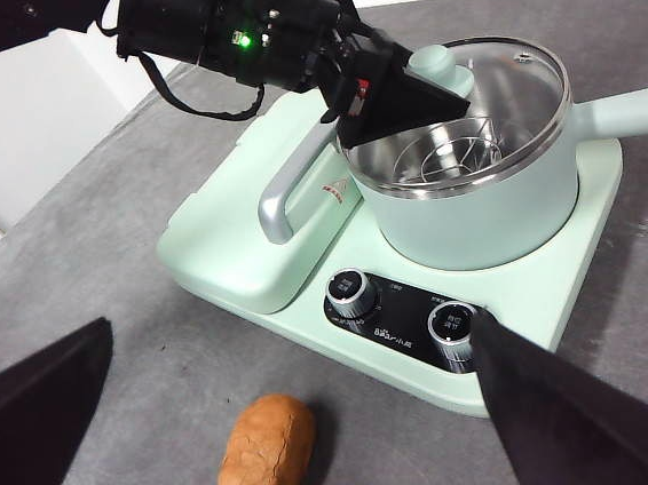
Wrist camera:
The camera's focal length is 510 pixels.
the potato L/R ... Left
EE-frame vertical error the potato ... Down: 211 millimetres
